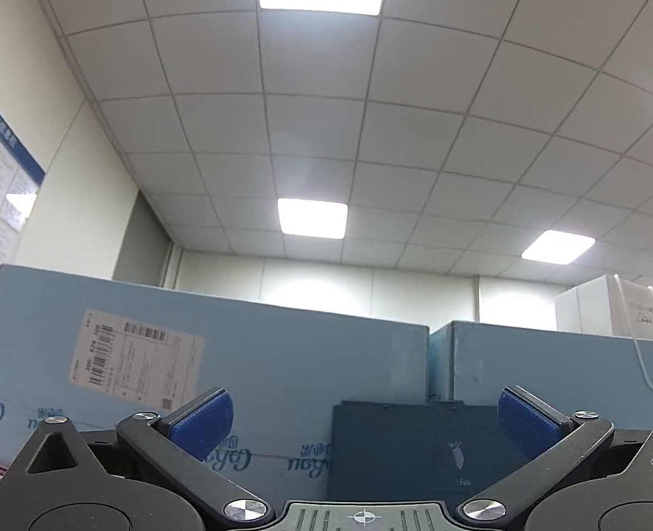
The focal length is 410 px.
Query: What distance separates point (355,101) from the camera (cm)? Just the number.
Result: 226.6
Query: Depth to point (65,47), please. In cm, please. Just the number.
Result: 184.4
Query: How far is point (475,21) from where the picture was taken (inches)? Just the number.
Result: 63.3
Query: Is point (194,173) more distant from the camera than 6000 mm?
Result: no
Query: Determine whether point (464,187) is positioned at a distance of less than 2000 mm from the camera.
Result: no
